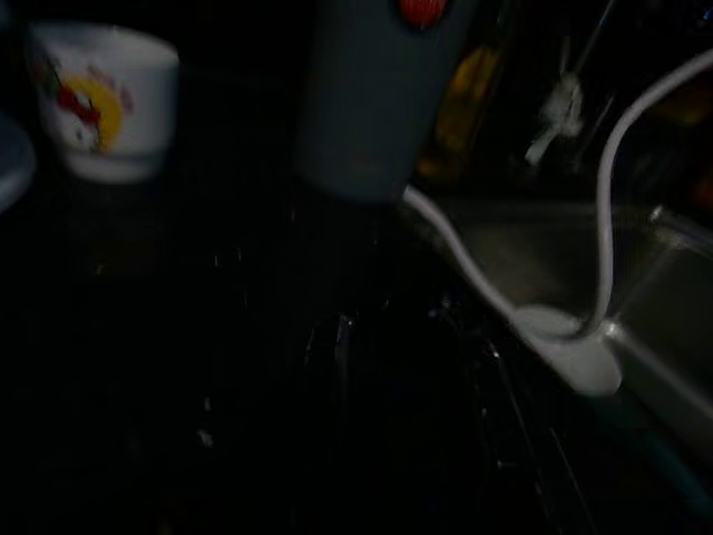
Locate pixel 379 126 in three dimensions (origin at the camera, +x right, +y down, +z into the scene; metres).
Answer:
(0.013, -0.103, 0.330)

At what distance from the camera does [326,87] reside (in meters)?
0.324

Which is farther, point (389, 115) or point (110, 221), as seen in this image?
point (389, 115)

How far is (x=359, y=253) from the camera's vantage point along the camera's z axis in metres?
0.297

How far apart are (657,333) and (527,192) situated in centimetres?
24.0

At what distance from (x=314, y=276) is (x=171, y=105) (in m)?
0.146

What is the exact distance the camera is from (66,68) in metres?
0.240

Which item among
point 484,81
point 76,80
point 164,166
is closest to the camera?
point 76,80

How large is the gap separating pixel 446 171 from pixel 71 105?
33.5 cm

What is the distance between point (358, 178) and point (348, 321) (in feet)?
0.838

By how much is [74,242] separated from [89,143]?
0.070 meters

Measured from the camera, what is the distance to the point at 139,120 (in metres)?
0.267

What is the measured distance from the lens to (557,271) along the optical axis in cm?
56.2

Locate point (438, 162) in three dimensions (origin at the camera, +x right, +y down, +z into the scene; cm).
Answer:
(7.9, -10.8, 46.6)

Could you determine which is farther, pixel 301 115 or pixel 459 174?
pixel 459 174

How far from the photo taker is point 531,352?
0.230 meters

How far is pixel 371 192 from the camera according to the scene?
36.0cm

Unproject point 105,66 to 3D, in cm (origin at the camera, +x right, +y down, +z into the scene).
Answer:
(-14.0, -10.9, 24.2)

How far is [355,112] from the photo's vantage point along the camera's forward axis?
0.324 meters

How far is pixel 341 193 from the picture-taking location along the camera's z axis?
0.357m

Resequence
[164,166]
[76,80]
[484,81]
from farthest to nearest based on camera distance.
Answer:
[484,81] > [164,166] > [76,80]

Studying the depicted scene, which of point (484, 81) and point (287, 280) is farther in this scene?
point (484, 81)
